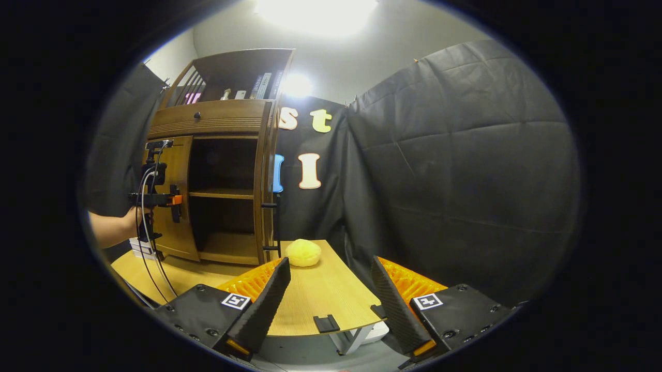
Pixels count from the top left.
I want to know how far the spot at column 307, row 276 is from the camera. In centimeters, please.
62.0 centimeters.

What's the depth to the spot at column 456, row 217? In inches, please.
17.8 inches.

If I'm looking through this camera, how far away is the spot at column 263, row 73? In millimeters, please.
583 millimeters.

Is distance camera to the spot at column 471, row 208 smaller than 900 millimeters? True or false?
True.

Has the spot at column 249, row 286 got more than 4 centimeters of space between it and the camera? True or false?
True.

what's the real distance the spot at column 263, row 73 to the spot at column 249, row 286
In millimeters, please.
939 millimeters.

